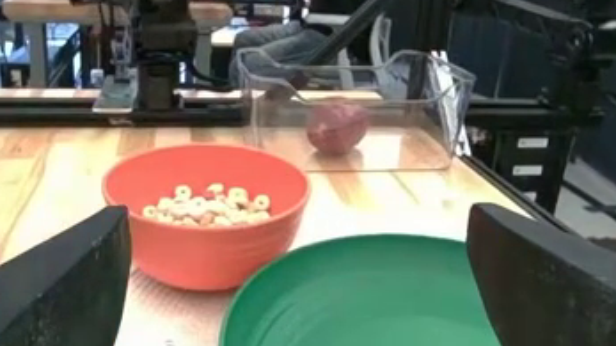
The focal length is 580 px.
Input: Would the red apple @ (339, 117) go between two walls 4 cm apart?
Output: No.
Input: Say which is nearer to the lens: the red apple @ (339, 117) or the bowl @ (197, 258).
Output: The bowl.
